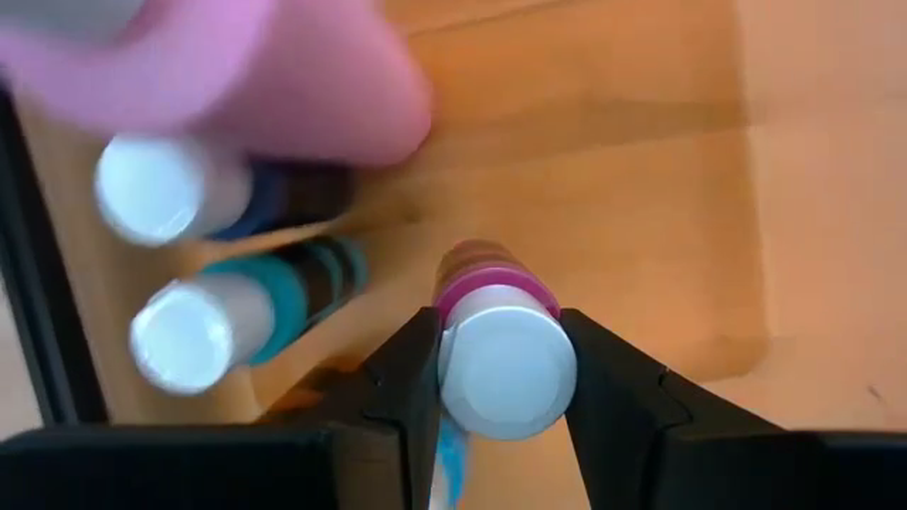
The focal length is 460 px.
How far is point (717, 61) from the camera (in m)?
0.177
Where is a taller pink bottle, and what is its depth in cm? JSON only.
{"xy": [281, 77], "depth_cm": 7.2}
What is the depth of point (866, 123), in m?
0.174
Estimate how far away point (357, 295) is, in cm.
20.7
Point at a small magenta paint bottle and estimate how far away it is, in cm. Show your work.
Location: (505, 353)
Opposite edges: (443, 342), (566, 336)
Size in the image = √((566 - 443)² + (342 - 336)²) = 123 px
Real size ≈ 2.3 cm
Depth = focal length × real size / size in the image = 460 × 2.3 / 123 = 8.6 cm
